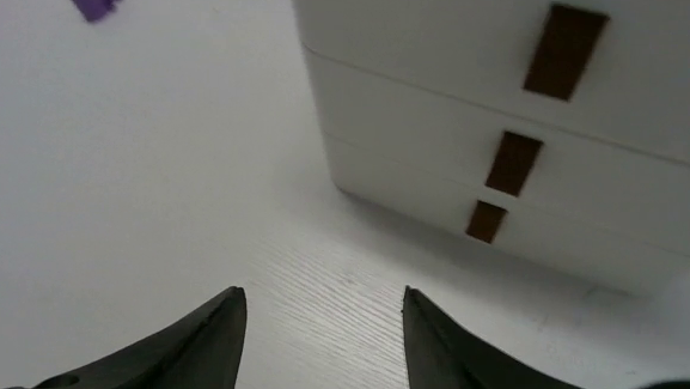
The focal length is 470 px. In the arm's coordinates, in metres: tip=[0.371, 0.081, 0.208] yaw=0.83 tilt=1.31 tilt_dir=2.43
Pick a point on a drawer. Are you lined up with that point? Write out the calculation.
Drawer: at (447, 24)
Going straight down, the gripper lands at: (364, 386)
Error right in the image ≈ 0.049 m
Error up in the image ≈ 0.124 m
Image right, in the arm's axes = (cos(yaw), sin(yaw)) = (cos(0.83), sin(0.83)) = (0.675, 0.738)
Image up, in the arm's axes = (-sin(yaw), cos(yaw)) = (-0.738, 0.675)
Move = error right × image right + error up × image up = 0.049 × (0.675, 0.738) + 0.124 × (-0.738, 0.675) = (-0.058, 0.120) m
Target = tip + move = (0.371, 0.081) + (-0.058, 0.120) = (0.313, 0.201) m
Length of the move = √((-0.058)² + 0.120²) = 0.133 m
Lined up (within 0.02 m)? 0.133 ≥ 0.02, so no
